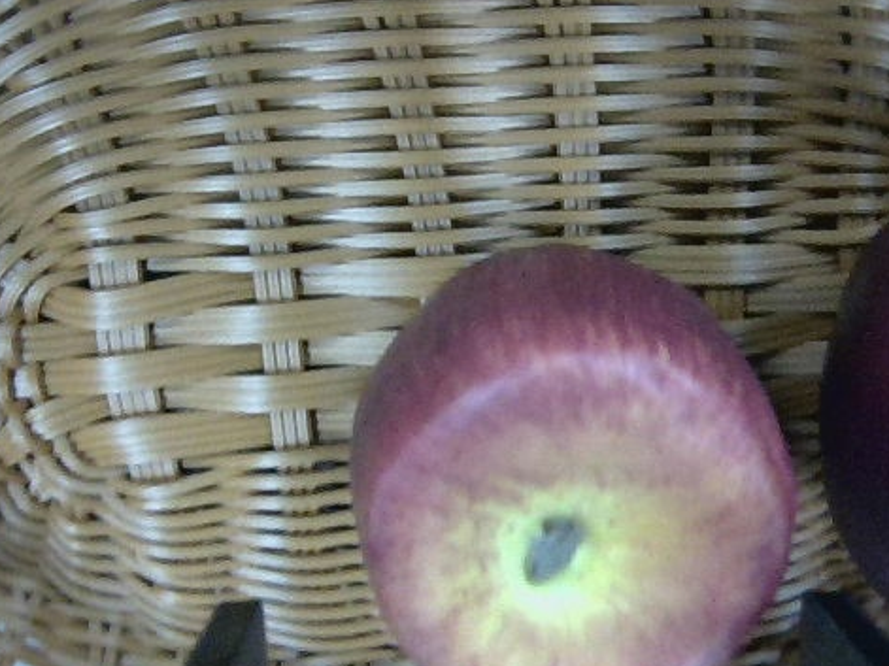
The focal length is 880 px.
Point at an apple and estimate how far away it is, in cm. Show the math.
Position in the image: (574, 474)
Edges: (362, 553), (774, 416)
Span in pixels = √((774 − 362)² + (553 − 416)²) = 434 px
True span ≈ 6.8 cm
Depth = focal length × true span / span in pixels = 880 × 6.8 / 434 = 13.8 cm
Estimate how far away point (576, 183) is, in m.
0.184
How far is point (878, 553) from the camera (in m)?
0.164
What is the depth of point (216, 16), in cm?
17.1
